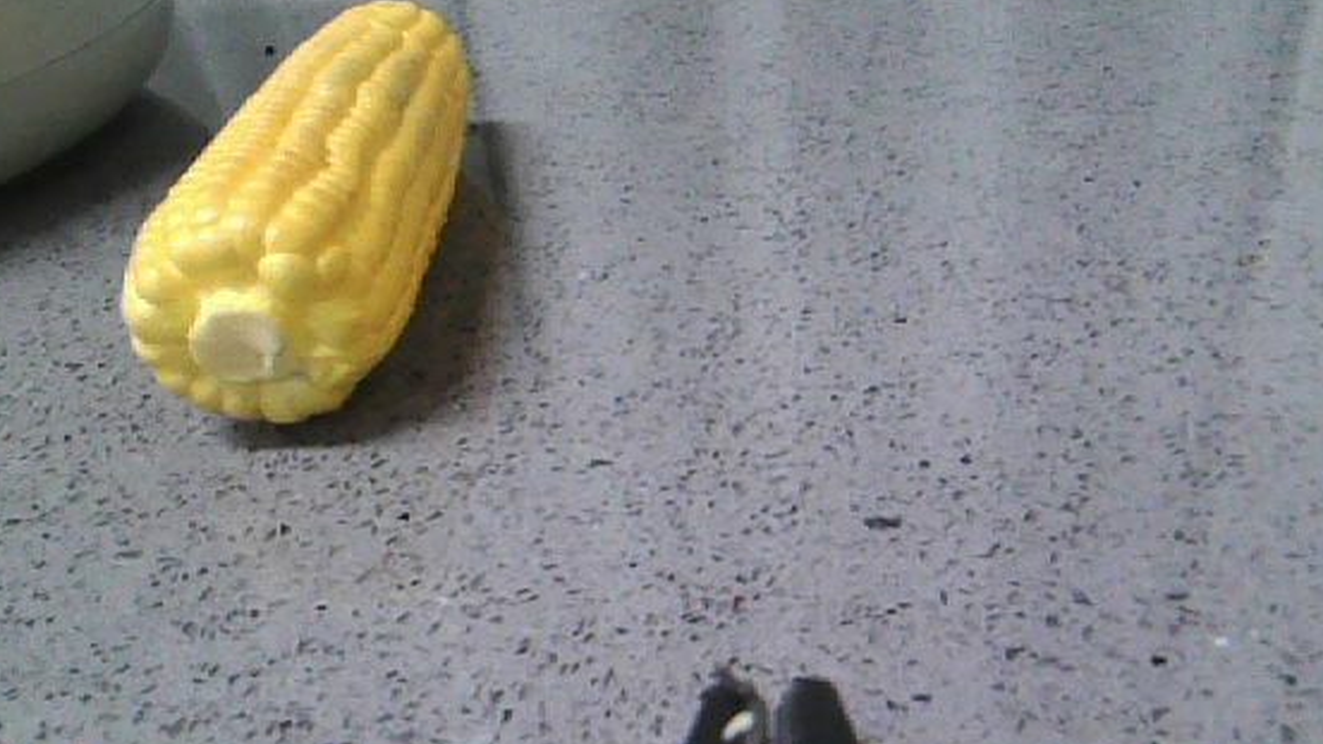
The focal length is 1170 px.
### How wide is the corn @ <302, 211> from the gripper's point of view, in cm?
About 5.0 centimetres.

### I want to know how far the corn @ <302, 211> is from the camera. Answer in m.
About 0.210 metres.

